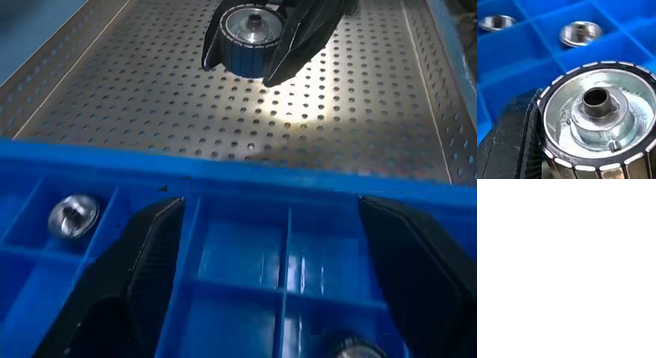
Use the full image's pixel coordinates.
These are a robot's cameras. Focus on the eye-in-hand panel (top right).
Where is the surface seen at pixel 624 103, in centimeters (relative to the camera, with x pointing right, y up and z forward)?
(1.5, -0.4, 8.3)

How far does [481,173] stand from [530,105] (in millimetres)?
26

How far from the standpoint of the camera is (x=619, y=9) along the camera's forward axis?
269 millimetres

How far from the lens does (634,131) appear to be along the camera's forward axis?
8.2cm

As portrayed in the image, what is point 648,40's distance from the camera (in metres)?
0.235

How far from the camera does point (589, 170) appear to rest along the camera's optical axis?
0.076 metres

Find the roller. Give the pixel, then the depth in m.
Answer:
[602,129], 0.079 m

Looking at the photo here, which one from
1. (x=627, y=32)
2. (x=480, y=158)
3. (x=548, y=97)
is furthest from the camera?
(x=627, y=32)

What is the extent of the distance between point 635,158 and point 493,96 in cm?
14.6

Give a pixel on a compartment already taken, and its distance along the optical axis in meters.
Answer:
(580,33), 0.240 meters

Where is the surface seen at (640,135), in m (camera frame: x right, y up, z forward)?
(0.019, -0.012, 0.081)

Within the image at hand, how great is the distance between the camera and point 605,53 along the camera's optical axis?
0.227 metres

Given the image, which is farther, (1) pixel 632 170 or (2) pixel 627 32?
(2) pixel 627 32

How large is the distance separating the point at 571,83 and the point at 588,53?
0.415 feet

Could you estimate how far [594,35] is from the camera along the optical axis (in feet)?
0.777

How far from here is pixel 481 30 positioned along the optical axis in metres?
0.271

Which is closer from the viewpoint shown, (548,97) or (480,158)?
(480,158)

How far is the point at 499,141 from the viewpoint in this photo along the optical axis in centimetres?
7.4

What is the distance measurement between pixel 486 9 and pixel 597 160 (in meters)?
0.224
